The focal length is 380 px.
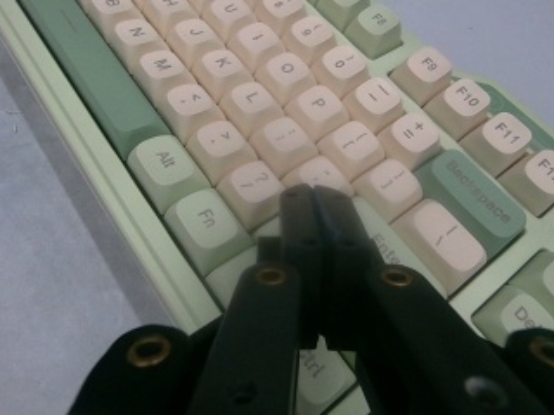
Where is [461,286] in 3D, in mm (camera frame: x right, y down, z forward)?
(56, 24, 113)

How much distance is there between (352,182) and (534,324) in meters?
0.065

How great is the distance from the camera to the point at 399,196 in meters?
0.118

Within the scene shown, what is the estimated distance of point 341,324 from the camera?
78 millimetres

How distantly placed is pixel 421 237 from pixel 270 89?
0.241 feet

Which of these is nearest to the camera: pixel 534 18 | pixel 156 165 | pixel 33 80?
pixel 156 165

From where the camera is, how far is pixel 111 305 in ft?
0.390

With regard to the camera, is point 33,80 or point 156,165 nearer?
point 156,165

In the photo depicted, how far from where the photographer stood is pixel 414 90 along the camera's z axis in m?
0.141

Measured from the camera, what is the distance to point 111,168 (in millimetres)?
118

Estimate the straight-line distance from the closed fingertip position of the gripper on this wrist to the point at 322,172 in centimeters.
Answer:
2.1

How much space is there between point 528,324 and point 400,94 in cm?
8.9

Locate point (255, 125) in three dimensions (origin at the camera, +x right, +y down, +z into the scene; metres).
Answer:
(-0.007, -0.027, 0.126)

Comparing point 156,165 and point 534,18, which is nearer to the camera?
point 156,165

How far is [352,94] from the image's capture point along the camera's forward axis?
13.5 cm

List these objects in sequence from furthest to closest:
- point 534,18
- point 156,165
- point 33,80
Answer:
point 534,18 > point 33,80 > point 156,165

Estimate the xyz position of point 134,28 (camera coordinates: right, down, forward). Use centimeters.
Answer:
(-5.2, -6.6, 13.7)

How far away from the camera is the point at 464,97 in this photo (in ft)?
0.441

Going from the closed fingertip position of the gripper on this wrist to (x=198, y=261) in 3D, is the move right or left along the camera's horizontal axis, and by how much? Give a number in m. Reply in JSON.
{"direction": "left", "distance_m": 0.032}

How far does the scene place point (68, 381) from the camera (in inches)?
4.22

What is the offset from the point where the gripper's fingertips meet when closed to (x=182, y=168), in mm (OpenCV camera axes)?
(-38, -20, 1)

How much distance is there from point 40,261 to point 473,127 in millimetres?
156

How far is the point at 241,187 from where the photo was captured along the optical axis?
112 mm

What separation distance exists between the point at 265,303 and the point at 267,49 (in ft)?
0.352

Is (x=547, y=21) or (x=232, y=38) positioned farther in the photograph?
(x=547, y=21)

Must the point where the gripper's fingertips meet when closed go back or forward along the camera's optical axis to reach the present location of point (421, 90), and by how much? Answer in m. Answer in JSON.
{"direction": "forward", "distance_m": 0.027}

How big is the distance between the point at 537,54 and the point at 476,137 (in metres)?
0.144
